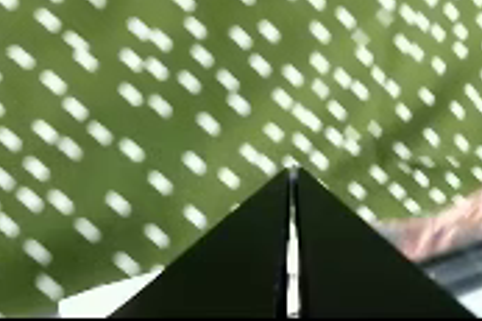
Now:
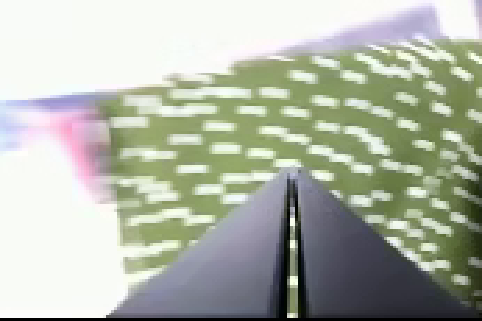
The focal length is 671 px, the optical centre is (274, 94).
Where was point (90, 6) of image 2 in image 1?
out of view
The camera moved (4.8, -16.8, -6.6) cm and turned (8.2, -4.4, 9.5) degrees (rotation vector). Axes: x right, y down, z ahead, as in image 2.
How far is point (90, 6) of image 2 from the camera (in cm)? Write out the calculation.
In image 1: out of view, so can't triangulate
Depth: about 29.8 cm
